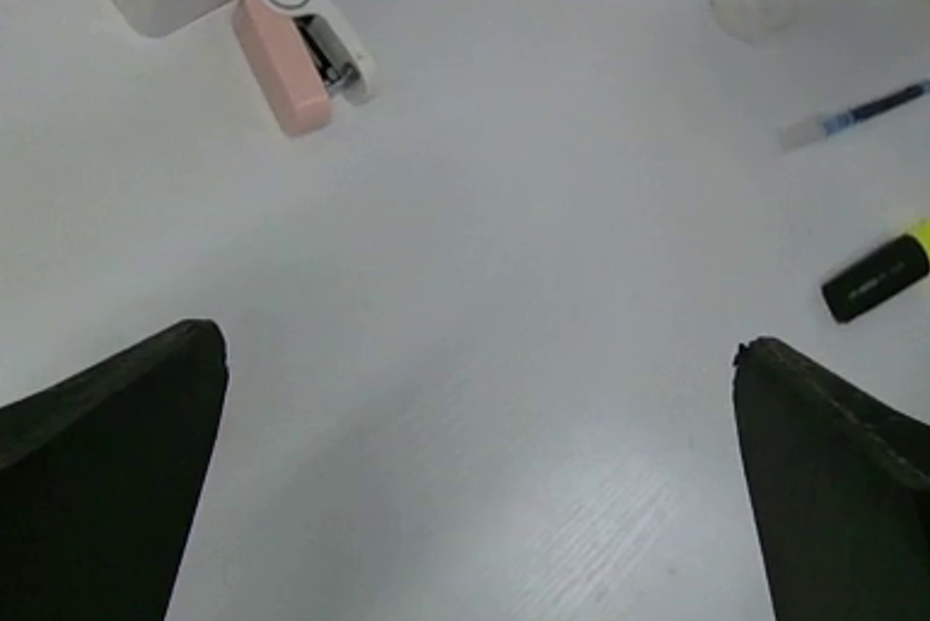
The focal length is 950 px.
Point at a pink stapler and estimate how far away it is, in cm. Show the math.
Location: (305, 54)
Endpoints: (254, 70), (342, 14)
Span in the image = √((342 − 254)² + (70 − 14)²) = 104 px
True span ≈ 4.2 cm
Distance from the camera = focal length × true span / span in the image = 950 × 4.2 / 104 = 38.4 cm
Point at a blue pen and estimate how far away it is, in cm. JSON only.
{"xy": [815, 129], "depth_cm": 54.3}
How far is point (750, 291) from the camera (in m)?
0.49
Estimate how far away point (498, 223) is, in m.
0.43
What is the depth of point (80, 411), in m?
0.10
